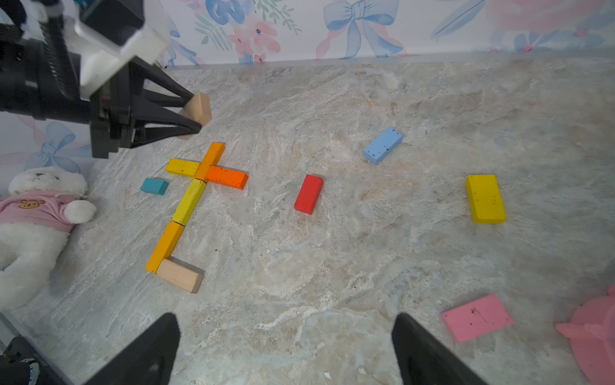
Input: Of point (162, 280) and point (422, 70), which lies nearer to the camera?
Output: point (162, 280)
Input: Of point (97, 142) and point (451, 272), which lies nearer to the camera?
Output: point (97, 142)
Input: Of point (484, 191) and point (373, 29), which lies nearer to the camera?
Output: point (484, 191)
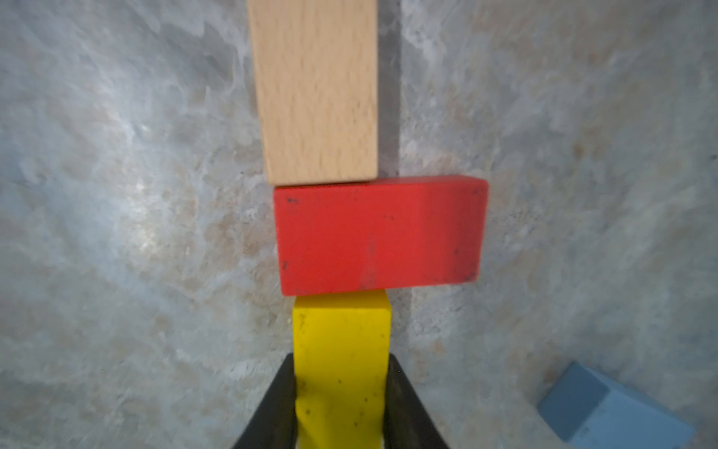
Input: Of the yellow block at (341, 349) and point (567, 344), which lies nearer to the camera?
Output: the yellow block at (341, 349)
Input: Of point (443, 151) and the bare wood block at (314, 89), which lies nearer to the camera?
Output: the bare wood block at (314, 89)
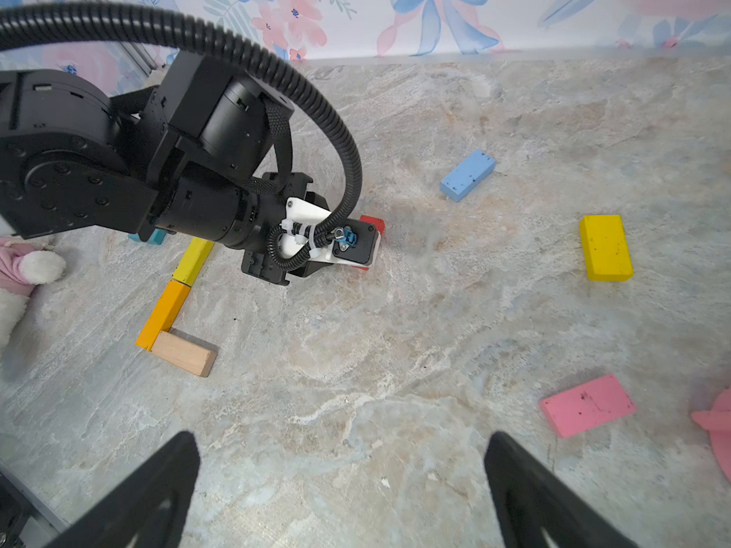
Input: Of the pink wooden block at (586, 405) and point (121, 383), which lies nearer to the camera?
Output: the pink wooden block at (586, 405)
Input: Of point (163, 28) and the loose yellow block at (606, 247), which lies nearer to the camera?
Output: point (163, 28)
